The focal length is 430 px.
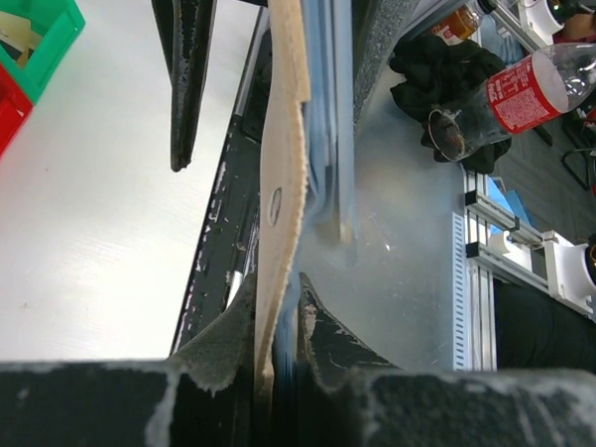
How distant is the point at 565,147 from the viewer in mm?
3757

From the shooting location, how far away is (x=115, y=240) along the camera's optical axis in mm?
439

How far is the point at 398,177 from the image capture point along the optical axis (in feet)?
2.48

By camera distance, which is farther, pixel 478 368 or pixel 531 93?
pixel 478 368

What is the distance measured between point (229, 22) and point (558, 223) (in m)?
3.29

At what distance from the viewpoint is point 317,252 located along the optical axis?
1.954 ft

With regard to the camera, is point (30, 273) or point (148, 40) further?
point (148, 40)

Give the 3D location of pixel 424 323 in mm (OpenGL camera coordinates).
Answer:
(202, -160, -689)

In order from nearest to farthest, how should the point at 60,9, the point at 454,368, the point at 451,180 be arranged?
the point at 60,9 < the point at 454,368 < the point at 451,180

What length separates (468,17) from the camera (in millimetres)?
834

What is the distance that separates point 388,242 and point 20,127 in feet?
1.69

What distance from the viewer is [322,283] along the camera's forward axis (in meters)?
0.58

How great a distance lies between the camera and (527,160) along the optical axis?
3.19m

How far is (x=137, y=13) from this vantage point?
0.53m

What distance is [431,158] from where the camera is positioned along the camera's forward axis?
83.6 centimetres

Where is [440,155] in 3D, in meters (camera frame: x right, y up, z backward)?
(0.271, 0.130, -0.828)

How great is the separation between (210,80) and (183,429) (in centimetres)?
58.8

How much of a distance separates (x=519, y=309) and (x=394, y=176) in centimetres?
37.5

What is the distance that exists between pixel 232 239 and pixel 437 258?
1.321 feet

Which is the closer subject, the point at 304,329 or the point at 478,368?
the point at 304,329

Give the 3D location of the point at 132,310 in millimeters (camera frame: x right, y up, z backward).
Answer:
(-169, -89, -429)

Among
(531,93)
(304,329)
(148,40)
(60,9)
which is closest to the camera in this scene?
(304,329)

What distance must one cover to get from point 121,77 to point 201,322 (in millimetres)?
299
